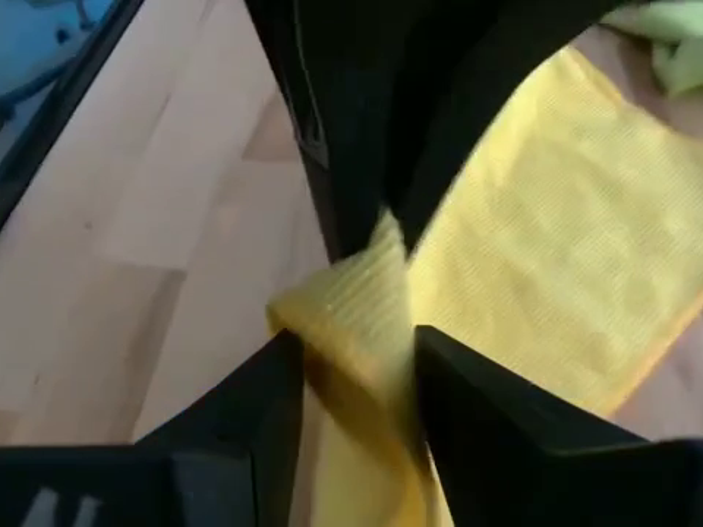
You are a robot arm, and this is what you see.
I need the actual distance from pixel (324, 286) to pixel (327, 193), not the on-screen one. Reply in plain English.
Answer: Roughly 1.8 cm.
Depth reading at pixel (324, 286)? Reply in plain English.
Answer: 9.3 cm from the camera.
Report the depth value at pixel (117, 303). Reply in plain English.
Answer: 19.3 cm.
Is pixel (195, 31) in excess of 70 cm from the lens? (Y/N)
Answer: N.
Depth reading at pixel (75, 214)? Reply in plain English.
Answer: Maybe 21.6 cm.
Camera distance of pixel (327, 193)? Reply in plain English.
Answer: Estimated at 8.8 cm.
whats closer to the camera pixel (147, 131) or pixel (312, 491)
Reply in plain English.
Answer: Pixel (312, 491) is in front.
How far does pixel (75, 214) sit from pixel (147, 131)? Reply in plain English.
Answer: Looks like 6.2 cm.
